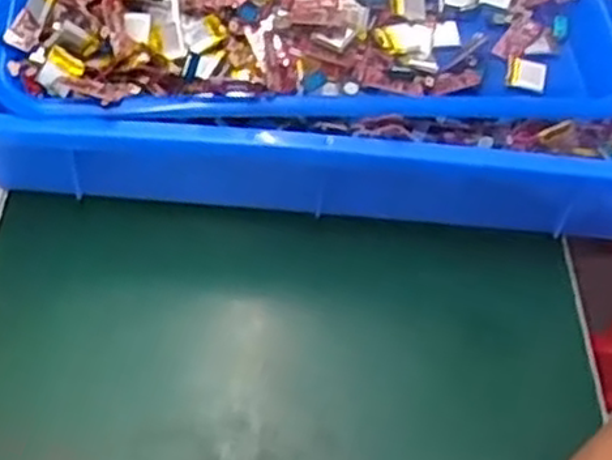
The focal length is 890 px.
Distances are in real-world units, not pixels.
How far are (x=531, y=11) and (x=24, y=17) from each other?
0.921ft

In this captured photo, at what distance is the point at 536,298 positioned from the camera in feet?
1.49

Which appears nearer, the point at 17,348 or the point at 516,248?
the point at 17,348

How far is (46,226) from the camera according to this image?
45.7 cm

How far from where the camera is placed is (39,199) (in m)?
0.46

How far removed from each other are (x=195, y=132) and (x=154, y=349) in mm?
103

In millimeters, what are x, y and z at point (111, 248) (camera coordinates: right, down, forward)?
(-100, 9, 452)

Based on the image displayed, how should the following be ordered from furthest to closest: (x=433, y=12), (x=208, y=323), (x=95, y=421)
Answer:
(x=433, y=12)
(x=208, y=323)
(x=95, y=421)

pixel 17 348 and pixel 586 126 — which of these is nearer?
pixel 17 348

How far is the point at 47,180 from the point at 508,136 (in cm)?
23.7

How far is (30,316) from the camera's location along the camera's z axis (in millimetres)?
419

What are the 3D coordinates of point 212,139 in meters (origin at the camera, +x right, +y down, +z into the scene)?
(-0.045, -0.043, 0.419)

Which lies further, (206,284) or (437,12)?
(437,12)

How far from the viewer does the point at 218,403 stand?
15.71 inches

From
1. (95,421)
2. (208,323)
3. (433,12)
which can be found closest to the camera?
(95,421)

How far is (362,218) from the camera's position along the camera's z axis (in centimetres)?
47.2

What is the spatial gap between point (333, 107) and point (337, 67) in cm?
3.9

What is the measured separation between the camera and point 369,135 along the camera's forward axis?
427 millimetres

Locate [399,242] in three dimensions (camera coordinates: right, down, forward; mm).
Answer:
(49, 6, 472)

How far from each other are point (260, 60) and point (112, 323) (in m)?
0.15

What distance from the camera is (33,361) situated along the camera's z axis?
0.40 m

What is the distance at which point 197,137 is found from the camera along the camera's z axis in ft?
1.37

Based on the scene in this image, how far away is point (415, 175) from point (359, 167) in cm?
2.7
